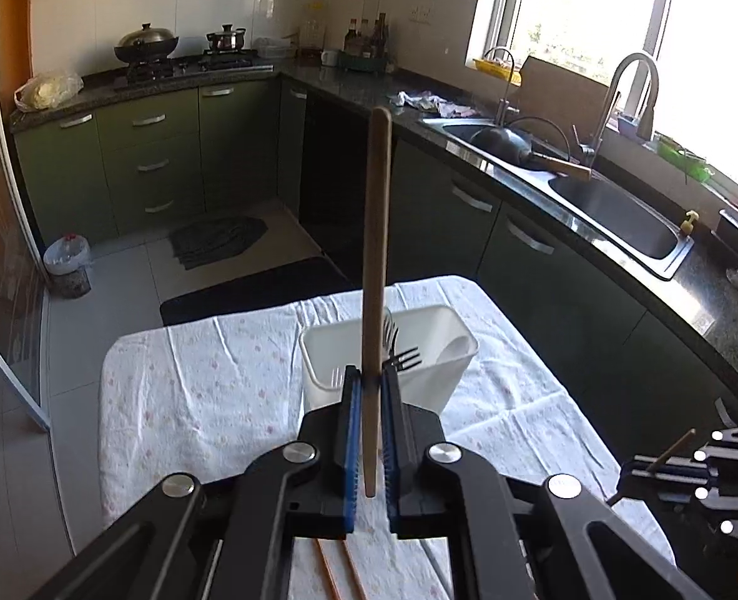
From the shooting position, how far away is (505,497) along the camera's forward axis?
0.218ft

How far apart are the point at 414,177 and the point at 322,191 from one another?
608 mm

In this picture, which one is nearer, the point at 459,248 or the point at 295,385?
the point at 295,385

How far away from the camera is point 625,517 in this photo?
0.34m

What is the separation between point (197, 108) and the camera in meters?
1.44

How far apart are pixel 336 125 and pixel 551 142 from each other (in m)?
0.76

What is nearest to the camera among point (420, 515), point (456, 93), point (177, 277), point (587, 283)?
point (420, 515)

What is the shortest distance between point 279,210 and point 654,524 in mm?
2081

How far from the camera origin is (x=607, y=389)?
28.10 inches

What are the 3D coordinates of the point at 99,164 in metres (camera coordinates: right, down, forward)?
(-1.193, -0.586, 1.315)

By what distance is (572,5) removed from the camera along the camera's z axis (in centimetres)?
97.8

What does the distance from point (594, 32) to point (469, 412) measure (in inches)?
55.29

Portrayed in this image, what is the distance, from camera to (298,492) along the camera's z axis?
0.243 ft

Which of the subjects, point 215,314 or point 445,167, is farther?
point 215,314

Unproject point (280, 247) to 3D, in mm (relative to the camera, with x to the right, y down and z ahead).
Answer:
(-435, -253, 1837)

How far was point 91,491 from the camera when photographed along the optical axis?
0.85m

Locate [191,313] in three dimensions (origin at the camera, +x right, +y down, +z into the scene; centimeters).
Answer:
(-71.7, 5.9, 144.5)

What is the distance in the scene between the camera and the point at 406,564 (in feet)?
1.02

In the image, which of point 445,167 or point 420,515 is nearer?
point 420,515

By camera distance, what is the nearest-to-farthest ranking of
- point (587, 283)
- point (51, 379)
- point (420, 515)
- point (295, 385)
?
1. point (420, 515)
2. point (295, 385)
3. point (587, 283)
4. point (51, 379)

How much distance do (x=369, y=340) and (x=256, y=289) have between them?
1.55m

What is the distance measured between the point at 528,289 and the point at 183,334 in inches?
28.49

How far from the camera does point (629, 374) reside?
65.5 centimetres
